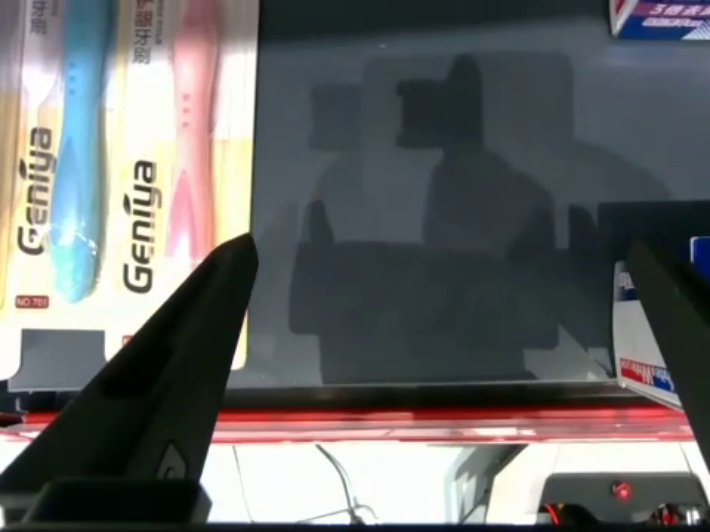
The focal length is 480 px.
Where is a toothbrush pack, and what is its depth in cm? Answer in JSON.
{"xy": [85, 176], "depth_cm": 18.6}
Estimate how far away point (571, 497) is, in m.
0.781
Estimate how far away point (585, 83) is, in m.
0.179
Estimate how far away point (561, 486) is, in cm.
78.2
